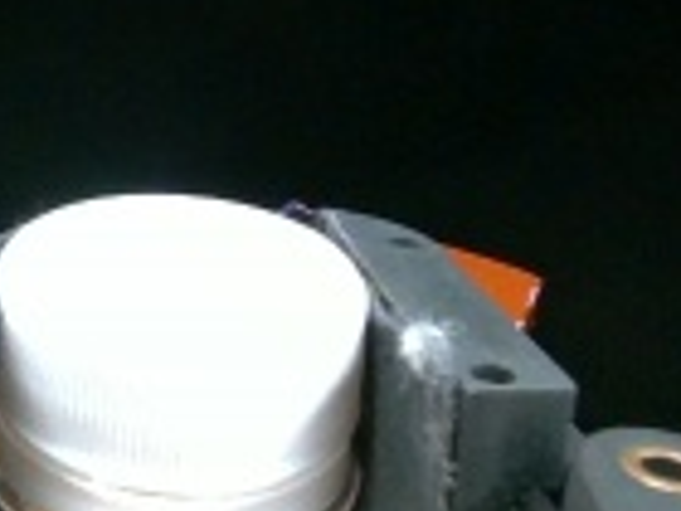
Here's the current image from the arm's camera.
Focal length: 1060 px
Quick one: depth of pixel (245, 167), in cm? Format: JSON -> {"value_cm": 125.9}
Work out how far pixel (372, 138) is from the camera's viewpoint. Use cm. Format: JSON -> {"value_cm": 120.5}
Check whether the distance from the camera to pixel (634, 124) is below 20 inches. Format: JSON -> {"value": false}
